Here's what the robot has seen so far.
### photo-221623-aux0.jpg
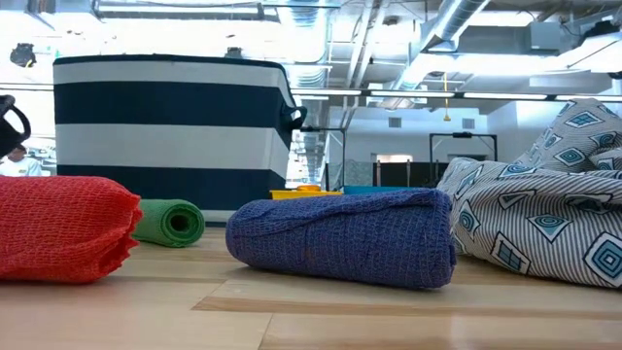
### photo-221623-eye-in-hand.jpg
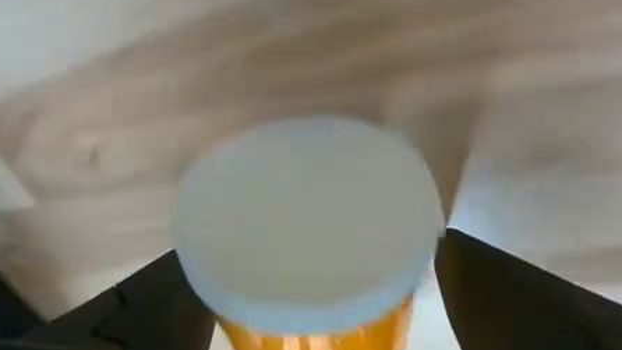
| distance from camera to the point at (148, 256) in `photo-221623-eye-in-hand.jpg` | 14.1 centimetres |
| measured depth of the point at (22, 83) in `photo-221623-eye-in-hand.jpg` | 10.2 centimetres |
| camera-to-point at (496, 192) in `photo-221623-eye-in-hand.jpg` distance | 11.3 centimetres |
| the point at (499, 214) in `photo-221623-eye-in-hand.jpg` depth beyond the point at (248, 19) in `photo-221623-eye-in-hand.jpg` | 2.9 centimetres |
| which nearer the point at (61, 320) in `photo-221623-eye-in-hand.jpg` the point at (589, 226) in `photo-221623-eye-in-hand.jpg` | the point at (61, 320) in `photo-221623-eye-in-hand.jpg` |
